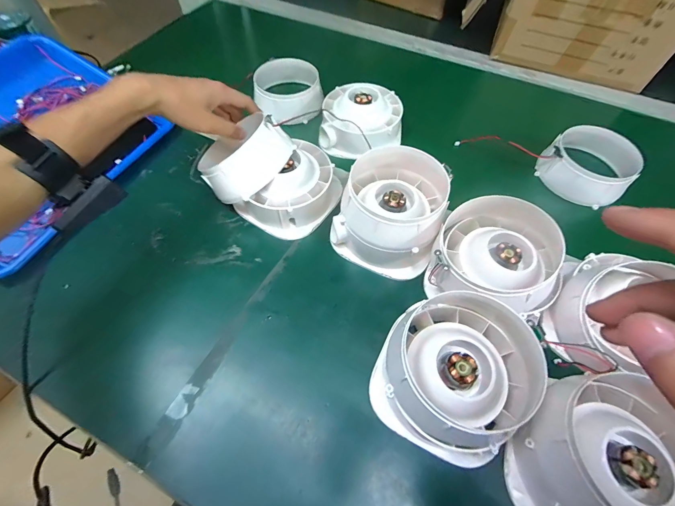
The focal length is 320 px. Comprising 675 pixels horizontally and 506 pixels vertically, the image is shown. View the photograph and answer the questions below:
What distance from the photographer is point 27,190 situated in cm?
27.6

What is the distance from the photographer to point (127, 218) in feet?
1.439

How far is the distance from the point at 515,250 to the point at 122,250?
47.9 cm

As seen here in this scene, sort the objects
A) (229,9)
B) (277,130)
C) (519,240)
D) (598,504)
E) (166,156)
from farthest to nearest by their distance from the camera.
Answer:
(229,9) > (166,156) > (277,130) > (519,240) > (598,504)

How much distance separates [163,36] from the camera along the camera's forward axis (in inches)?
29.98

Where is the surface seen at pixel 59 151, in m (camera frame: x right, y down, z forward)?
(-0.251, -0.092, 0.286)

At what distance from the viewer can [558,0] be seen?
21.09 inches

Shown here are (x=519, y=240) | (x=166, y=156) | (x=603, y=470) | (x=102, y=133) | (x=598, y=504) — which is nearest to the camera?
(x=598, y=504)

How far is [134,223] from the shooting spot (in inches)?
17.11

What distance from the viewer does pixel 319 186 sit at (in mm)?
418

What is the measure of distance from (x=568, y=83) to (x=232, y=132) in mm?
639

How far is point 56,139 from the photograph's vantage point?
281 mm

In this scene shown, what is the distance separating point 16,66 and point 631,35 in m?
0.999

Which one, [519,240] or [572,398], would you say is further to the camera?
[519,240]

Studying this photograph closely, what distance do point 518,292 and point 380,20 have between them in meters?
0.900

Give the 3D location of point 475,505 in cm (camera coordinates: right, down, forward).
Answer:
(13.0, 23.8, 29.9)

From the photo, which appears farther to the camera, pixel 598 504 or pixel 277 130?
pixel 277 130

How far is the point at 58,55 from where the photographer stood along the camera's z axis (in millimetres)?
525

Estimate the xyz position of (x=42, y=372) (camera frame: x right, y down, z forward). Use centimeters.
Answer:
(-30.8, 12.4, 33.0)

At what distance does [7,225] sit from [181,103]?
19.9 cm

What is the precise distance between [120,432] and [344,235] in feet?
1.010

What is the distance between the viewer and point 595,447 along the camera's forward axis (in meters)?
0.259

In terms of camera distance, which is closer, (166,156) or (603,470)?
(603,470)
